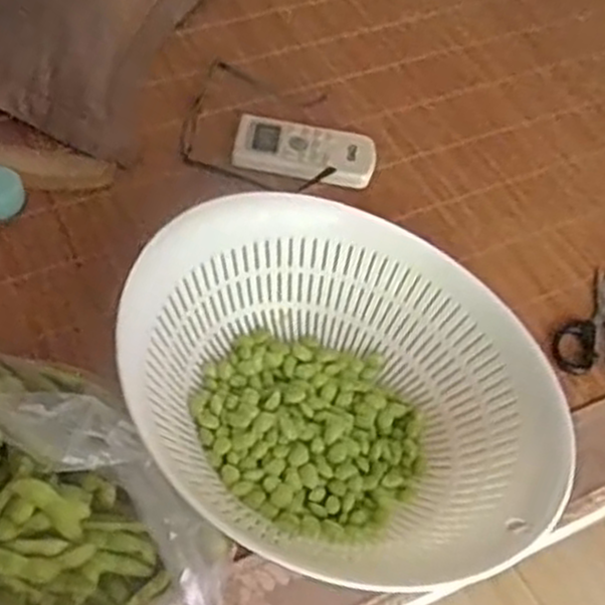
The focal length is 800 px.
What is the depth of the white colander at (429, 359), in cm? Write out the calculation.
Opposite edges: (121, 390), (562, 390)
Real span ≈ 29.0 cm
Span in pixels = 562 - 121 = 441 px
Distance = focal length · real span / span in pixels = 800 · 29.0 / 441 = 52.6 cm
